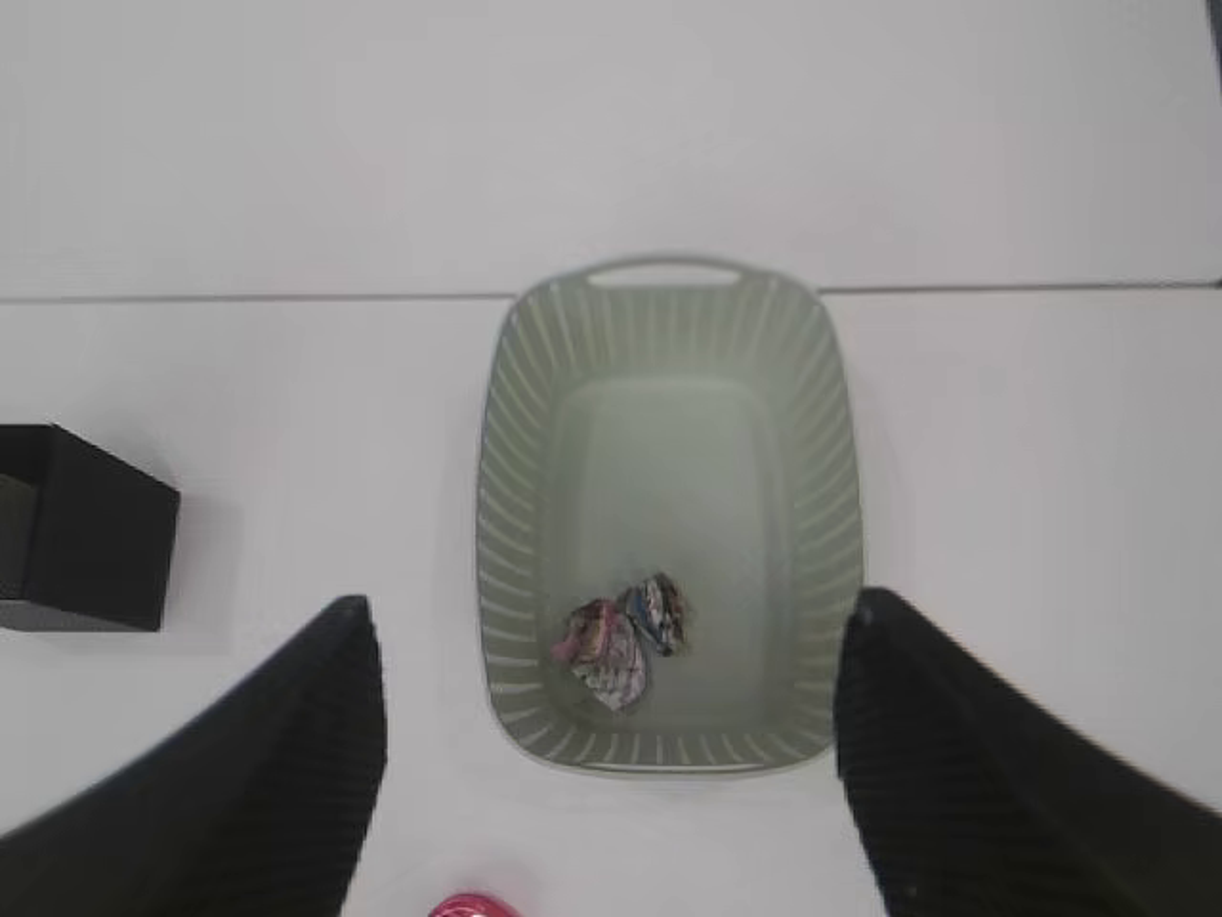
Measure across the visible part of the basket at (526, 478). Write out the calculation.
Actual size ≈ 16.4 cm
Edges: (476, 514), (860, 514)
Size in pixels = 860 - 476 = 384 px
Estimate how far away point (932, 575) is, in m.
0.480
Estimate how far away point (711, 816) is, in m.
0.447
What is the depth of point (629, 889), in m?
0.438
